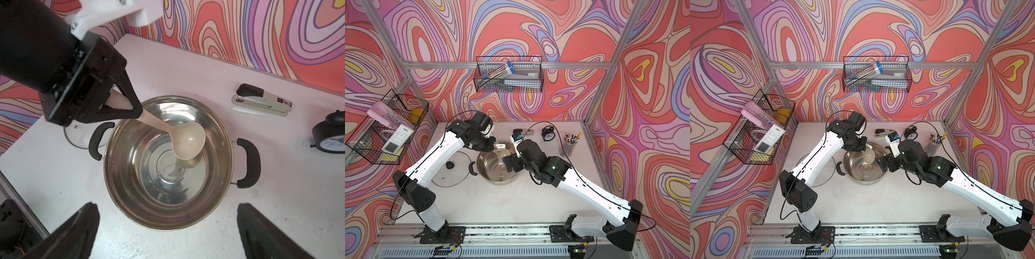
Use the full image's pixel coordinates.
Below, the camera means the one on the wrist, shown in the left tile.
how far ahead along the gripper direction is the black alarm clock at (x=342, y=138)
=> I'd say 21.4 cm.
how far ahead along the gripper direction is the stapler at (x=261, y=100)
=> I'd say 34.0 cm.
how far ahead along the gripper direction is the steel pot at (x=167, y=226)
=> I'd say 8.8 cm.
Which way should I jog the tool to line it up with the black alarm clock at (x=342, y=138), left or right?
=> From what I can see, right.
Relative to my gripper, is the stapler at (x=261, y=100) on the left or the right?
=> For the stapler at (x=261, y=100), it's right.
